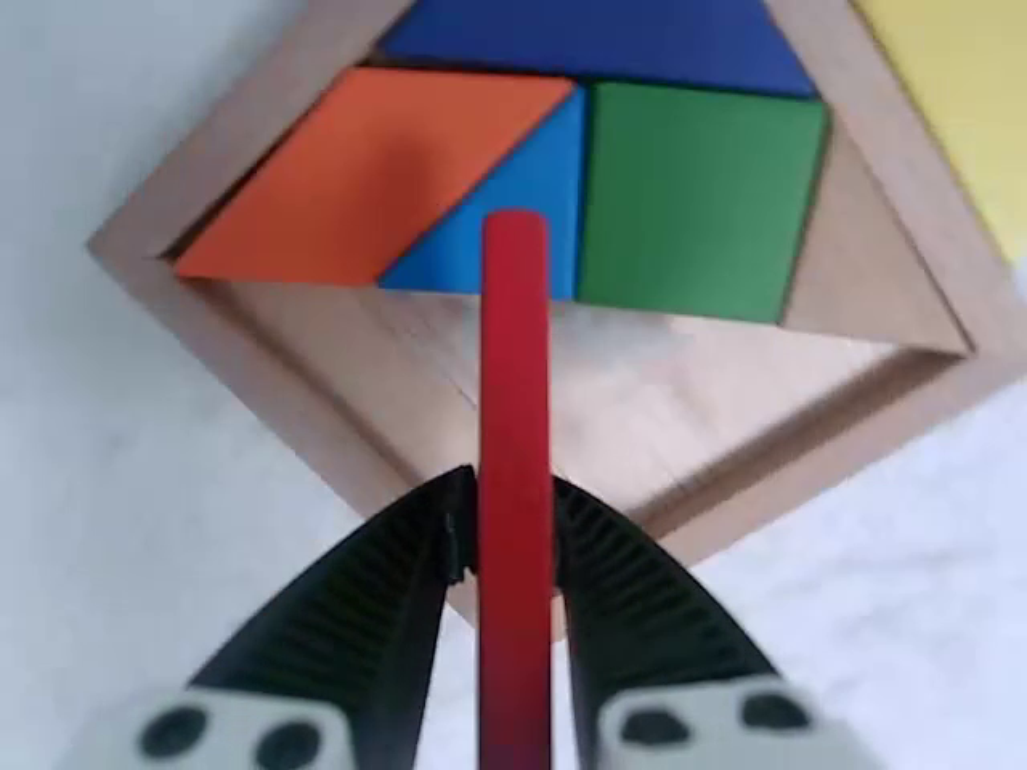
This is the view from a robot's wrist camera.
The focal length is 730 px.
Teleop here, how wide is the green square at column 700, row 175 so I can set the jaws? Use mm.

40 mm

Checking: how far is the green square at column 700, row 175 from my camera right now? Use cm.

13.3 cm

